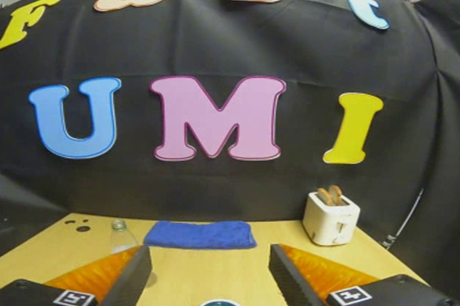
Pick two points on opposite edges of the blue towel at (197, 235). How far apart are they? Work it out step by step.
Physical span ≈ 37.7 cm
Edge pixels: (146, 235), (252, 235)
Span in pixels = 252 - 146 = 106 px
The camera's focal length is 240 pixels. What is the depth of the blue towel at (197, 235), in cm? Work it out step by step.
Depth = focal length · physical span / span in pixels = 240 · 37.7 / 106 = 85.4 cm
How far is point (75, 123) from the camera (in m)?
0.72
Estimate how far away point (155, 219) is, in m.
0.85
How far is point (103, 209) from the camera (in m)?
0.83
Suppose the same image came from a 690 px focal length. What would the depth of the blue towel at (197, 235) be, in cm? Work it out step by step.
Depth = focal length · physical span / span in pixels = 690 · 37.7 / 106 = 245.4 cm
